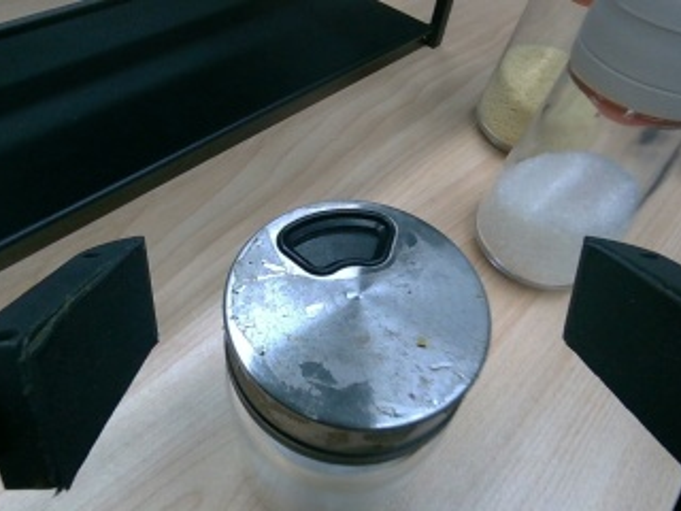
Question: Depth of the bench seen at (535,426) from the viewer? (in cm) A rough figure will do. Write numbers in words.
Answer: sixteen centimetres

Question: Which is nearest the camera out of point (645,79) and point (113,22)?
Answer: point (645,79)

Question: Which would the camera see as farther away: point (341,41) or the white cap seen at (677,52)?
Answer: point (341,41)

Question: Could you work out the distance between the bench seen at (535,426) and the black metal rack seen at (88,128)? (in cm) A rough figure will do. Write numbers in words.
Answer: twenty-four centimetres

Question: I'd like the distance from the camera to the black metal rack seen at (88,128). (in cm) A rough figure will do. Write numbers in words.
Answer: twenty-two centimetres

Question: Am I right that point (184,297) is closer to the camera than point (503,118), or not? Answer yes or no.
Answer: yes

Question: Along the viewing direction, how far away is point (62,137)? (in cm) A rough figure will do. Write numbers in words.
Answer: twenty-two centimetres

